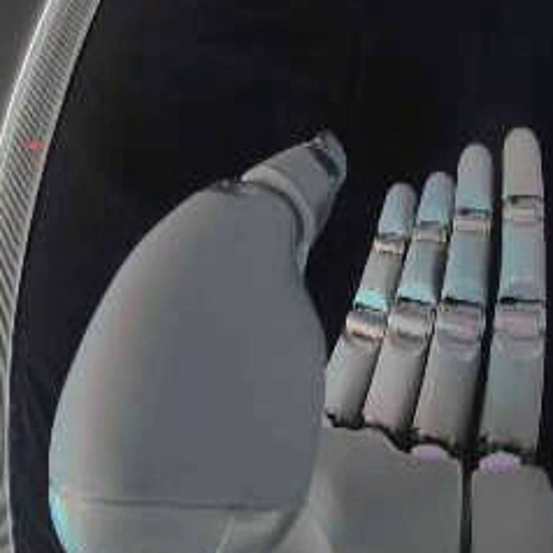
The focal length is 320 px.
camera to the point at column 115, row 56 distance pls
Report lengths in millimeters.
about 899 mm
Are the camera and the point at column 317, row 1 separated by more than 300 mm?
yes
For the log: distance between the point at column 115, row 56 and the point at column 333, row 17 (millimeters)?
about 777 mm
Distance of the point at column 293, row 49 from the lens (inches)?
about 23.5 in
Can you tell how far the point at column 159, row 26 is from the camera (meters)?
about 0.813 m
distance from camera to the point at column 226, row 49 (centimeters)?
about 67.9 cm
